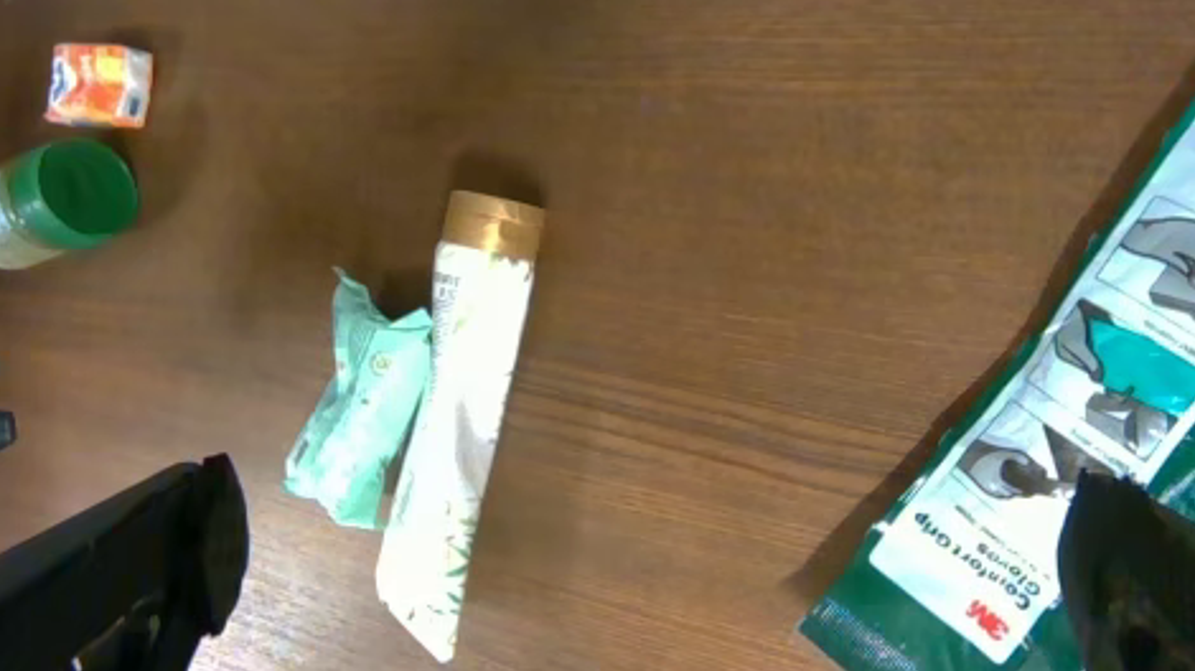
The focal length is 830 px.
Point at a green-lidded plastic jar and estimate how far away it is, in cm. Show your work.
Location: (44, 204)
Endpoints: (27, 154), (60, 253)
Size in pixels = sqrt((60 - 27)^2 + (253 - 154)^2) = 104 px
Real size: about 6.2 cm
Distance = focal length * real size / size in pixels = 830 * 6.2 / 104 = 49.5 cm
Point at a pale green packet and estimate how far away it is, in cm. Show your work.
Location: (354, 430)
Endpoints: (333, 517), (385, 315)
Size in pixels = sqrt((385 - 333)^2 + (517 - 315)^2) = 209 px
Real size: about 10.3 cm
Distance = focal length * real size / size in pixels = 830 * 10.3 / 209 = 40.9 cm
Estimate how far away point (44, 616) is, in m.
0.066
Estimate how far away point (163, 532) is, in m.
0.081
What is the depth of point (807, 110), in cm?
38.4
